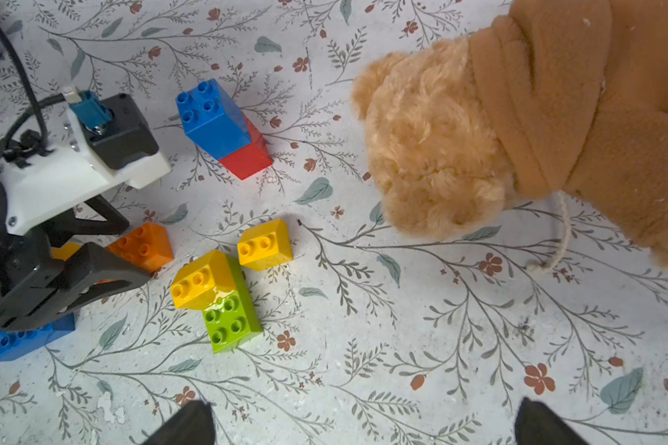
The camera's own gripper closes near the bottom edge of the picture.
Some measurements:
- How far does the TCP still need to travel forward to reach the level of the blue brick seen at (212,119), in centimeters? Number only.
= 18.1
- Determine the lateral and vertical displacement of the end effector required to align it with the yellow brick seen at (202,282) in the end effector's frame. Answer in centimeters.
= left by 11.3 and down by 4.9
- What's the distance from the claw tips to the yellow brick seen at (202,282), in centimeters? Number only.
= 18.0
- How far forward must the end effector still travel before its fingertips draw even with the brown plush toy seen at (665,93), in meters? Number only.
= 0.108
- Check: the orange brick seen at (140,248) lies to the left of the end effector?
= yes
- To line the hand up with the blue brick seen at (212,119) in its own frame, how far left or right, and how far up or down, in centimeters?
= left by 10.8 and up by 4.3
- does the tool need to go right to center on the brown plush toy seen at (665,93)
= yes
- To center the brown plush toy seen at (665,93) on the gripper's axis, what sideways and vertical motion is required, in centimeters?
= right by 13.7 and up by 6.7
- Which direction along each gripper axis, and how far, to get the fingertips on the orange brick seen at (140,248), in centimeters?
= left by 18.9, down by 5.6 and forward by 18.6
